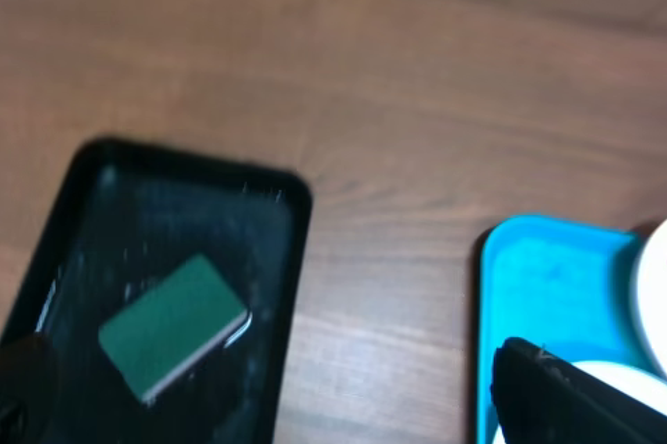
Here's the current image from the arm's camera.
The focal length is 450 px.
(1) Is the black tray located at [156, 206] lost if only the right half of the frame is kept?
Solution: yes
(2) Panning which way, right or left, would carry the black tray located at [156, 206] out of view before it ever reaches the centre?
Solution: right
